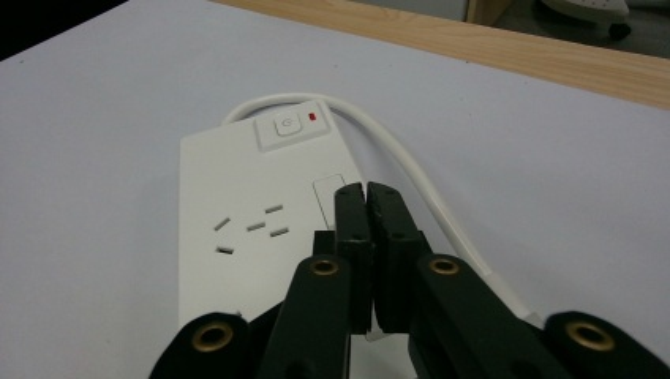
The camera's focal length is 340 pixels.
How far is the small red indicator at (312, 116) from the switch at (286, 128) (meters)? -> 0.016 metres
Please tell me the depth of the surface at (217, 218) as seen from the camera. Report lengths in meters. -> 0.151 metres
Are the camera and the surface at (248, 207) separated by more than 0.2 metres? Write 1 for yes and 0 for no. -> 0
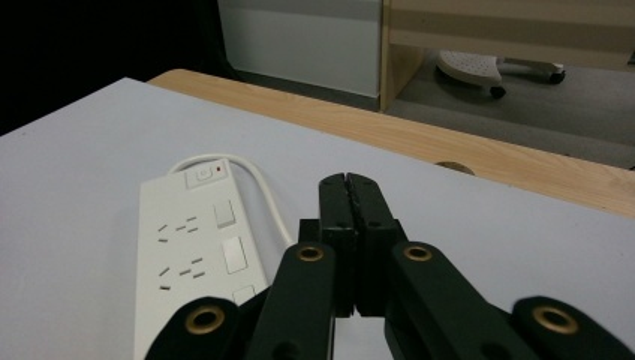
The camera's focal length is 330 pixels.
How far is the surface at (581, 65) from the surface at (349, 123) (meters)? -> 1.102 metres
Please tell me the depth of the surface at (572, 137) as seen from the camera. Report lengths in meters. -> 1.259 metres
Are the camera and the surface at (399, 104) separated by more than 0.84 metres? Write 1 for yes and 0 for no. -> 1
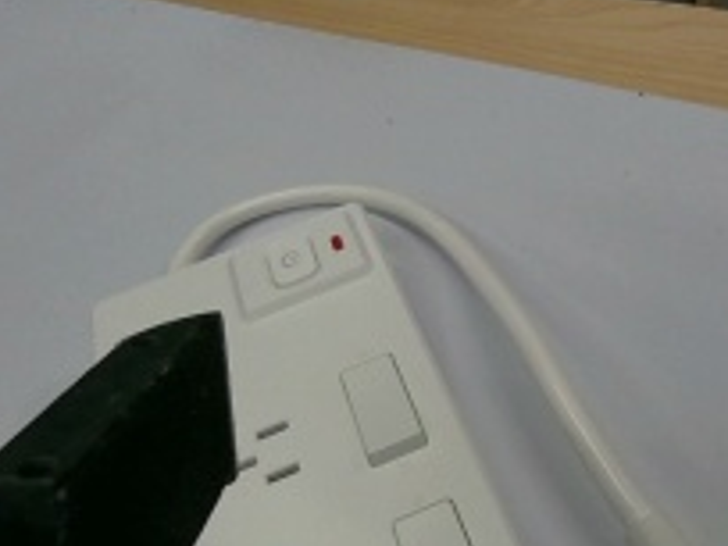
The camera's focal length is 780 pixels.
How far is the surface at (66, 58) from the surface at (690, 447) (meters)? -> 0.362 metres
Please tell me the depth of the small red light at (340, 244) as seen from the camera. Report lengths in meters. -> 0.225 metres
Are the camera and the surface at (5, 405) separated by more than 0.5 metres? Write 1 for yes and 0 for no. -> 0
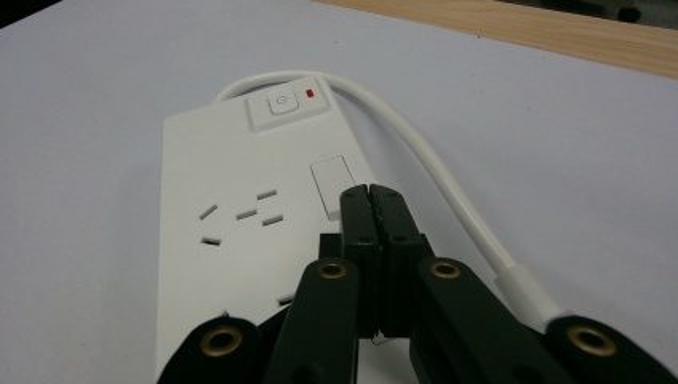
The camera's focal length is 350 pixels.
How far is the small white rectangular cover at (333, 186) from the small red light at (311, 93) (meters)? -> 0.058 metres
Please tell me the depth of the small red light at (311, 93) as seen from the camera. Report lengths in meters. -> 0.167 metres
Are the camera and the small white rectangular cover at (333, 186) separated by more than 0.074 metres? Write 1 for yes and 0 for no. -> 1
